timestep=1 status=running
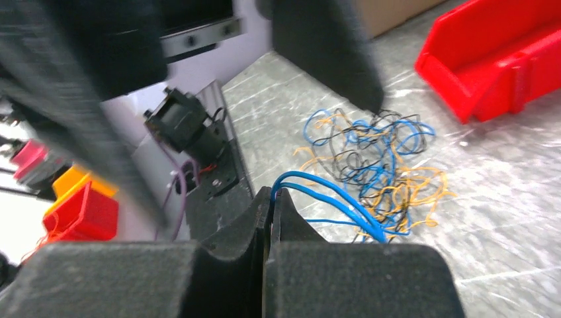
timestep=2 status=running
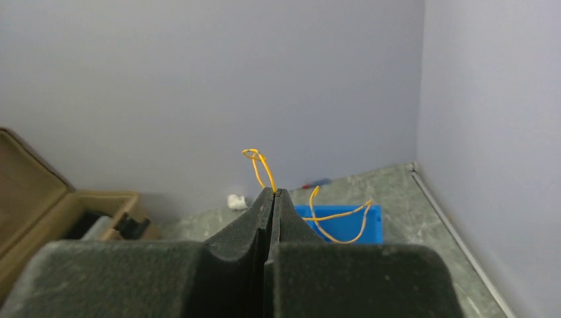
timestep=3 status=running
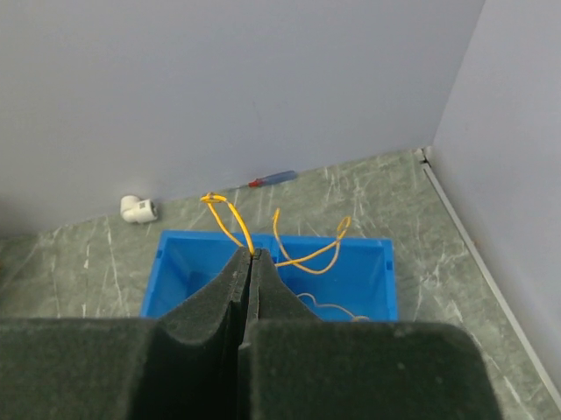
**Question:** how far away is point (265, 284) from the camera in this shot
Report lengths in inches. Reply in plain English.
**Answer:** 4.0 inches, roughly.

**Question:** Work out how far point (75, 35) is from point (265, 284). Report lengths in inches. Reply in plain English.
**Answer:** 17.7 inches

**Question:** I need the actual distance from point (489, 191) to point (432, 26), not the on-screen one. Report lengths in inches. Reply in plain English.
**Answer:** Approximately 9.9 inches.

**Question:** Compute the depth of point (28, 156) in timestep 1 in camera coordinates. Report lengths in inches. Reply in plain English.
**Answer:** Somewhere near 44.5 inches.

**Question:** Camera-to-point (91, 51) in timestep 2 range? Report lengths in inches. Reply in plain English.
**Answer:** Estimated at 23.5 inches.

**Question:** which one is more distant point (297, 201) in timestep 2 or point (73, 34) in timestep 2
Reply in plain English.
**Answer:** Point (297, 201) in timestep 2 is farther.

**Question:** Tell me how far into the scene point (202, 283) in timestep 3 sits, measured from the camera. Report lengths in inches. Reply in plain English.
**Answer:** The camera is 23.0 inches from point (202, 283) in timestep 3.

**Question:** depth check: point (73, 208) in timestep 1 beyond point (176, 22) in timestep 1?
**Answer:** yes

